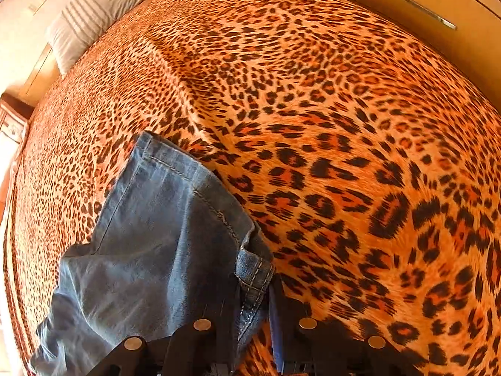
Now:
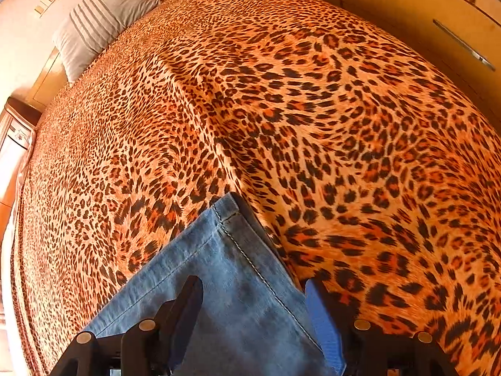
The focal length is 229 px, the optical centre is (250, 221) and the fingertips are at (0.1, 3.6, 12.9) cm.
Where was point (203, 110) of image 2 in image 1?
[175, 64]
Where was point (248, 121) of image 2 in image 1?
[210, 65]
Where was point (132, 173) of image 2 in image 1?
[115, 121]
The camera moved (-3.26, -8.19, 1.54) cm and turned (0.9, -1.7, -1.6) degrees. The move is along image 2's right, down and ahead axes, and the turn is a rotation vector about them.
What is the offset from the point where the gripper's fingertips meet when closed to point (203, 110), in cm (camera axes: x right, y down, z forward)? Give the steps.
Same point in image 1: (175, 64)
Lens distortion: too large to triangulate
Depth: about 21.7 cm
Right of the camera: about -5.0 cm
Down from the camera: about -11.6 cm
From the fingertips = (right, down, depth) - fingertips = (-5.0, -11.6, 21.7) - (0.1, 3.6, 12.9) = (-5.1, -15.2, 8.8) cm
Would the fingertips close on that exact spot? no
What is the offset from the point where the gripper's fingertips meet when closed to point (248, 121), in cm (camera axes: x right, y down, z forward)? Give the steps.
Same point in image 1: (210, 65)
Lens distortion: too large to triangulate
Depth: about 20.3 cm
Right of the camera: about -0.2 cm
Down from the camera: about -9.5 cm
From the fingertips = (right, down, depth) - fingertips = (-0.2, -9.5, 20.3) - (0.1, 3.6, 12.9) = (-0.3, -13.1, 7.4) cm
Would the fingertips close on that exact spot? no
